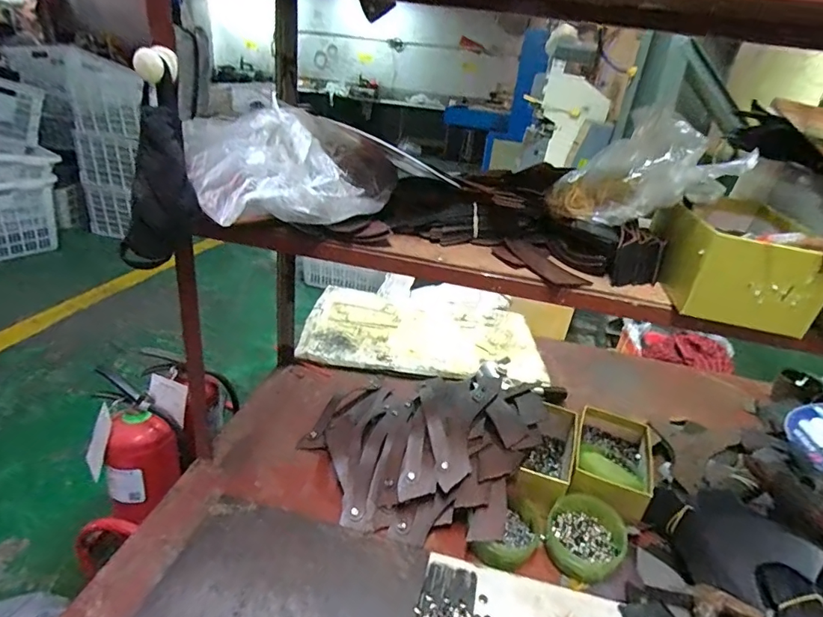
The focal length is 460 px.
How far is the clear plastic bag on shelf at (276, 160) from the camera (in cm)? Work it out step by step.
Edge pixels: (186, 169), (394, 167)
Real size ≈ 23.9 cm
Apparent size = √((394 − 186)² + (169 − 167)²) = 208 px
Distance = focal length × real size ÷ apparent size = 460 × 23.9 ÷ 208 = 52.9 cm
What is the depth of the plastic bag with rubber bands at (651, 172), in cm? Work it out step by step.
Edge pixels: (545, 198), (756, 151)
Real size ≈ 23.2 cm
Apparent size = √((756 − 545)² + (198 − 151)²) = 216 px
Distance = focal length × real size ÷ apparent size = 460 × 23.2 ÷ 216 = 49.4 cm
